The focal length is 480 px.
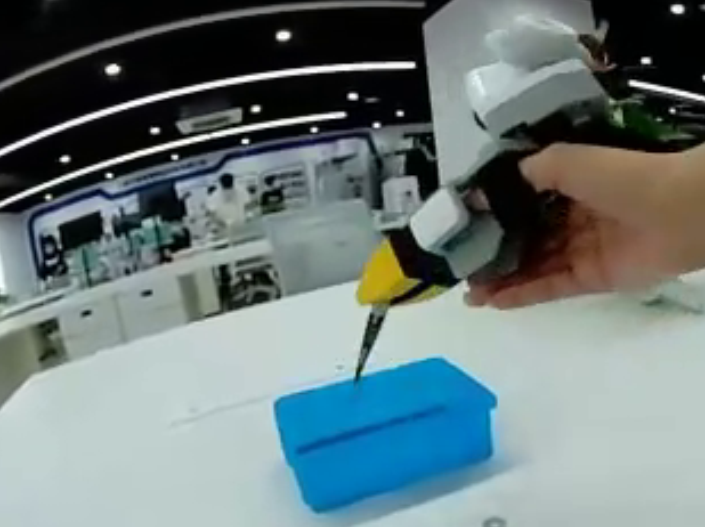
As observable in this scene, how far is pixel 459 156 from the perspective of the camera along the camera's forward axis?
355.5cm

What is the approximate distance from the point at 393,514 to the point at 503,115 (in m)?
0.269

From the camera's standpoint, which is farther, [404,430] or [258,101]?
[258,101]

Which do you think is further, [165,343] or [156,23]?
[156,23]

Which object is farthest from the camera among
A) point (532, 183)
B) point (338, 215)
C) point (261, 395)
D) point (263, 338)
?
point (338, 215)

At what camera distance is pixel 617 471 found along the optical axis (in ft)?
0.951

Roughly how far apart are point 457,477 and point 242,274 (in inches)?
176.60

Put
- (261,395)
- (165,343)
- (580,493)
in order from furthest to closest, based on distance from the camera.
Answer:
(165,343)
(261,395)
(580,493)

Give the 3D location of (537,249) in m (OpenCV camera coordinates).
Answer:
(0.098, -0.009, 0.244)

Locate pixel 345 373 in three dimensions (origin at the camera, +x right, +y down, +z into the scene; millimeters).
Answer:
(-10, 138, 600)

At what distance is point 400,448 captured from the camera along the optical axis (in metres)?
0.331

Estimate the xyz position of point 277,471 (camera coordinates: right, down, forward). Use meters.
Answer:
(-0.073, 0.179, 0.396)

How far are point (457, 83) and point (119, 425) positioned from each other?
3.417m

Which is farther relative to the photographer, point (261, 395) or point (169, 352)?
point (169, 352)

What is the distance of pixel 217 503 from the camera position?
360 mm

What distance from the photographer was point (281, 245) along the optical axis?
1876 millimetres

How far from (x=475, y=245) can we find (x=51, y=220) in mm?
5982

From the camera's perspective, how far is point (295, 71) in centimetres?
450.4

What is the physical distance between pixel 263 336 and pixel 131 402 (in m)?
0.280

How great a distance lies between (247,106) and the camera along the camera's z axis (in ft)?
16.626

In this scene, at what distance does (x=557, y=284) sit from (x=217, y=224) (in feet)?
16.799

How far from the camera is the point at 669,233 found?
0.564 feet

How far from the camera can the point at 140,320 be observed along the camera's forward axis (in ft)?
8.418
